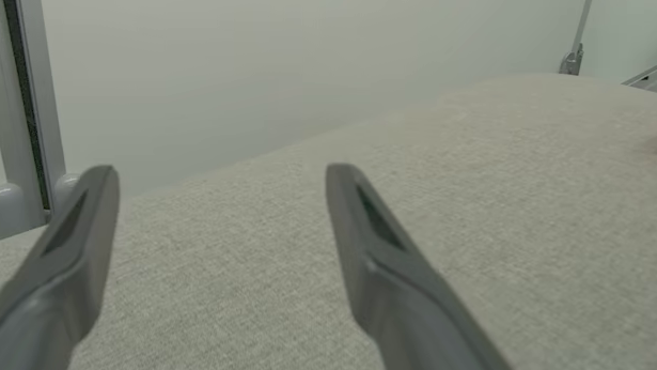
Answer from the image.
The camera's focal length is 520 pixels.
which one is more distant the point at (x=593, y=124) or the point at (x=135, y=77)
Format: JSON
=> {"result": "point at (x=135, y=77)"}
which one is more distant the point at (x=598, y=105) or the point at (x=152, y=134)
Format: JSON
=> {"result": "point at (x=152, y=134)"}
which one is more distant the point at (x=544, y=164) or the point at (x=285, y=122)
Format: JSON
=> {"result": "point at (x=285, y=122)"}
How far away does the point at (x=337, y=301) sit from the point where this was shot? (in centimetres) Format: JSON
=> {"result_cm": 22.8}
